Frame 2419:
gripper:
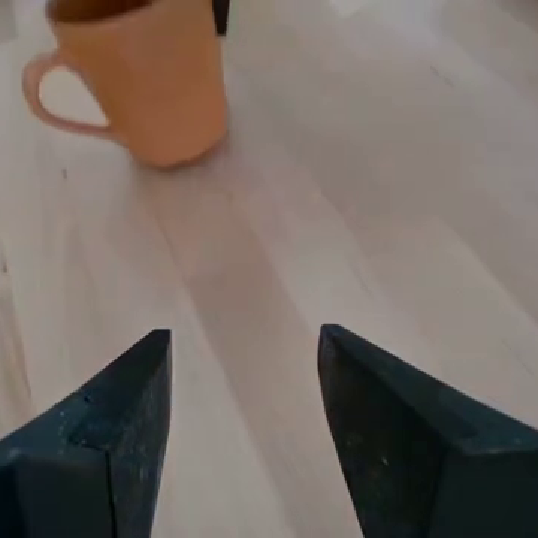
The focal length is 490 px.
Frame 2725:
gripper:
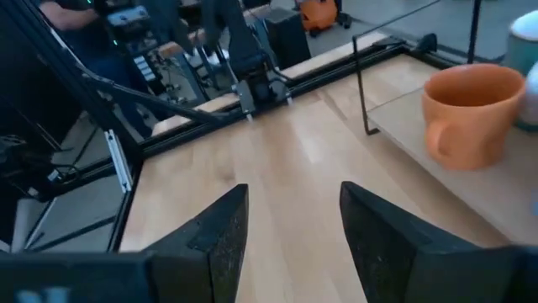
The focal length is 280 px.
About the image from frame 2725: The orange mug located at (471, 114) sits 0.24 metres from the gripper's fingertips.
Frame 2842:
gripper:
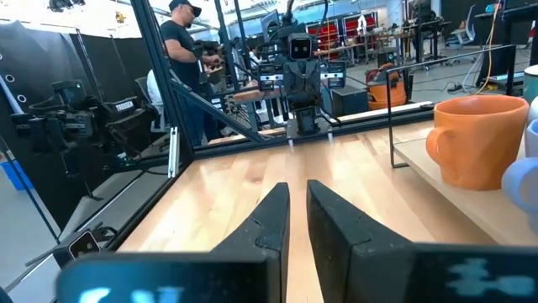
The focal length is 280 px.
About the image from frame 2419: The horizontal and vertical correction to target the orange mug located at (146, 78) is 0.04 metres left and 0.06 metres up.
